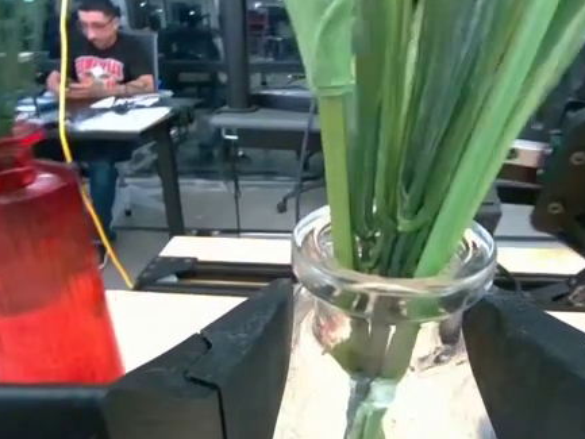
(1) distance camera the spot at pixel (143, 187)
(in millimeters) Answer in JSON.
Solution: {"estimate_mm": 2883}
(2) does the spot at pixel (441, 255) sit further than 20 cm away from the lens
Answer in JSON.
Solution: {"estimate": false}
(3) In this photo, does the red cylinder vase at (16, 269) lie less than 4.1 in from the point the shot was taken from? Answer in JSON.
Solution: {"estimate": false}
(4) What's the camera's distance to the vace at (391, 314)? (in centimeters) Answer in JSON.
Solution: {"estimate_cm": 8.6}
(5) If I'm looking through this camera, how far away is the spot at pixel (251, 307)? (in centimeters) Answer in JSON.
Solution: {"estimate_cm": 8.8}
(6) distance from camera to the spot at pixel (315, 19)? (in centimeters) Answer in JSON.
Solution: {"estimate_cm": 6.8}
